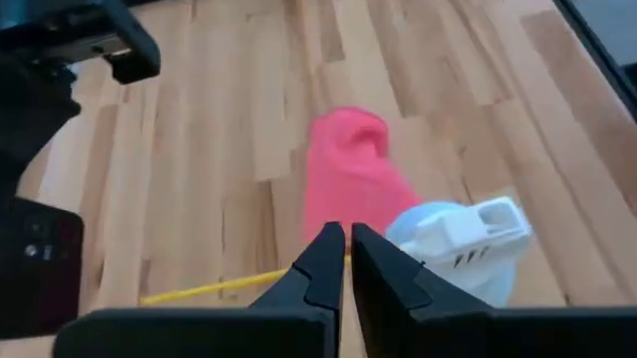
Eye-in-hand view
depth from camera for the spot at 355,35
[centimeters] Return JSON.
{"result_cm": 46.4}
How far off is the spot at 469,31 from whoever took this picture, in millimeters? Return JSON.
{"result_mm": 434}
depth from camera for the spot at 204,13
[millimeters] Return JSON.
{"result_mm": 538}
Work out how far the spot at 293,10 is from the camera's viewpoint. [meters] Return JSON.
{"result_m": 0.507}
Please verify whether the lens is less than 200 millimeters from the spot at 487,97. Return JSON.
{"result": false}
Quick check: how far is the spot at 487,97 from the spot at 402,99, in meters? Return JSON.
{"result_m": 0.092}
